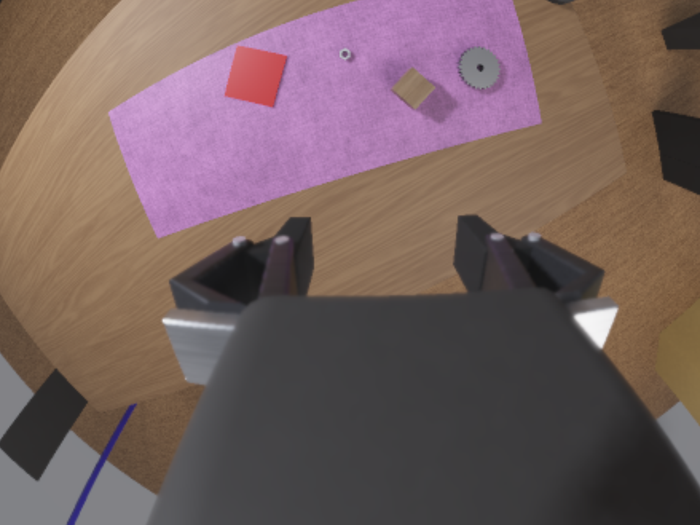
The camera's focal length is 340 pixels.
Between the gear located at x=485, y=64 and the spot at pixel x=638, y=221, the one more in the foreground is the gear located at x=485, y=64.
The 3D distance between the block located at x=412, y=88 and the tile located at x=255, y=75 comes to 0.20 metres.
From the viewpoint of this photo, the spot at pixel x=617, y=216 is 1.38 metres away.
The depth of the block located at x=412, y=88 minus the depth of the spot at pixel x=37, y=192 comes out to -0.10 metres.
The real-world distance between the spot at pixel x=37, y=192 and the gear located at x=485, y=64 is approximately 0.79 metres.
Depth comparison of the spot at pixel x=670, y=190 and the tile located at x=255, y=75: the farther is the spot at pixel x=670, y=190.
